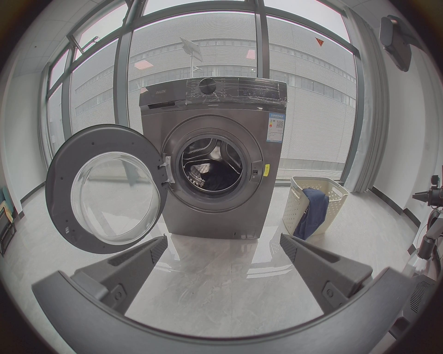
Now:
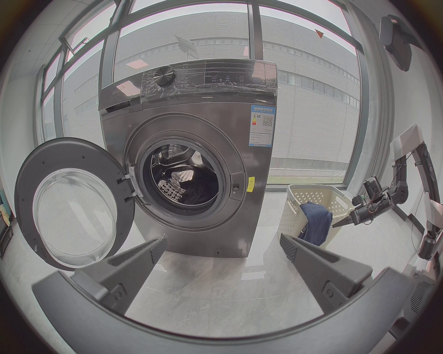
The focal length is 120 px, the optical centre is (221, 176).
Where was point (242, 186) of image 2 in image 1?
[260, 171]
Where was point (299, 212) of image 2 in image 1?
[302, 196]
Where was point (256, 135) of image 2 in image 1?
[272, 134]
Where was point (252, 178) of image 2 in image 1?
[268, 165]
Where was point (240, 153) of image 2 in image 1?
[260, 146]
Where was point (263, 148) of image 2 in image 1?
[276, 143]
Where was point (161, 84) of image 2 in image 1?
[205, 92]
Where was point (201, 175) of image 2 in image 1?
[219, 168]
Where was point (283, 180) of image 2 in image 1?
[286, 177]
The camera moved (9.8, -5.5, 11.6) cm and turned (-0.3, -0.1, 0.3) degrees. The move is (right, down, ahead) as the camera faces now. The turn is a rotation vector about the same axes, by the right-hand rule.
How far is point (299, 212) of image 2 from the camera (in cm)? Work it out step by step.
Same point in image 1: (302, 196)
Lens distortion: too large to triangulate
Depth ≈ 47.0 cm
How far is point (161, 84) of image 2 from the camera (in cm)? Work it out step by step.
Same point in image 1: (205, 92)
Lens distortion: too large to triangulate
Depth ≈ 24.5 cm
